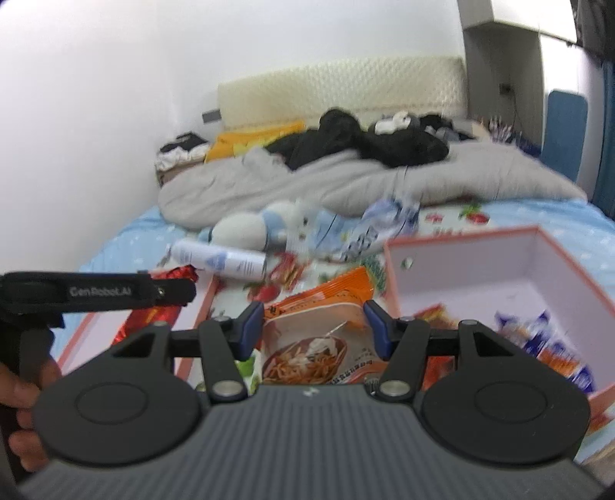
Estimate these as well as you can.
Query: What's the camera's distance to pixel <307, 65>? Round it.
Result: Close to 173 centimeters.
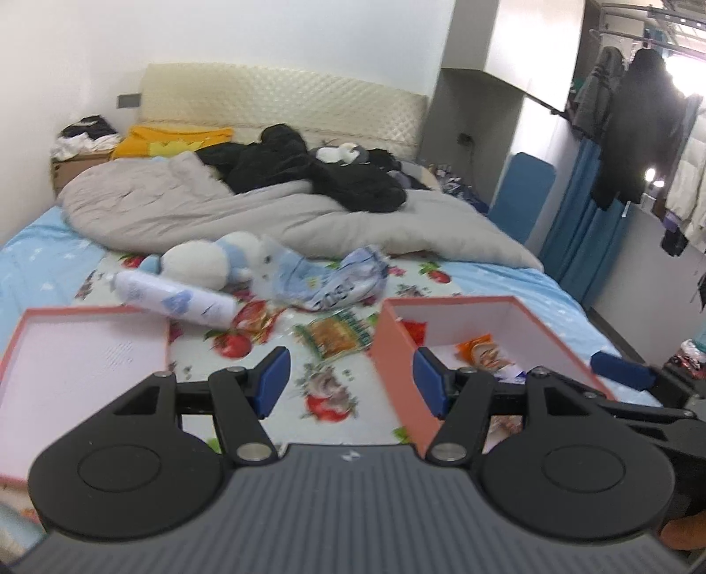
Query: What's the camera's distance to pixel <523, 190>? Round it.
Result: Close to 176 centimeters.
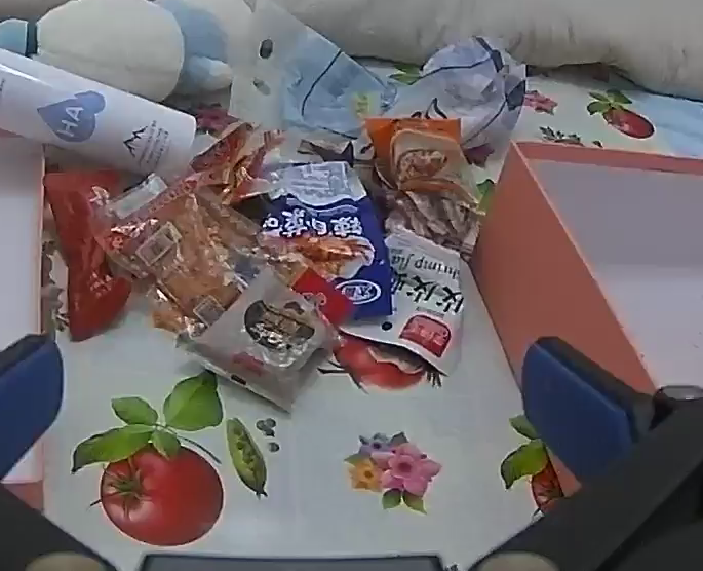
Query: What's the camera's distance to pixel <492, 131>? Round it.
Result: Close to 75 centimeters.
